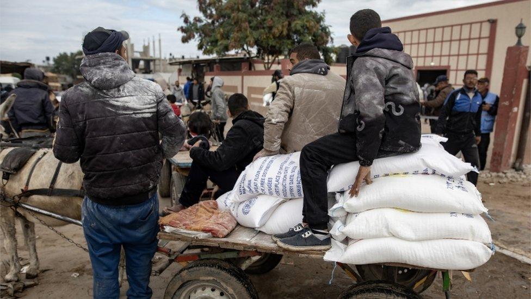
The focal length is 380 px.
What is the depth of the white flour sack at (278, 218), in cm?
280.7
